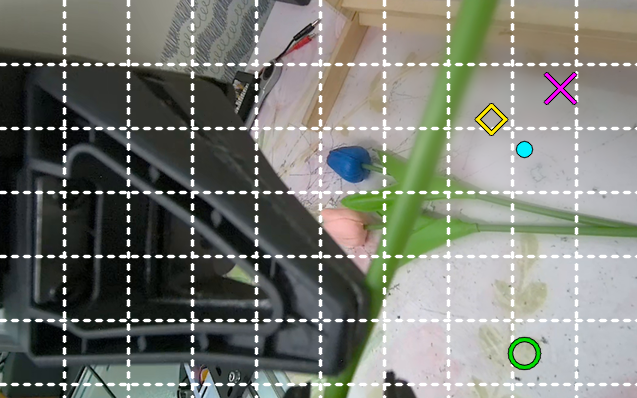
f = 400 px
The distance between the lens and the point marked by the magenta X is 279 millimetres.
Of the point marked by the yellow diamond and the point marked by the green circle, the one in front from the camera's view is the point marked by the green circle.
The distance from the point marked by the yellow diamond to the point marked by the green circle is 164 millimetres.
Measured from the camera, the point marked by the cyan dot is 289 millimetres away.
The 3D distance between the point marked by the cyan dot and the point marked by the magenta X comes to 48 millimetres.
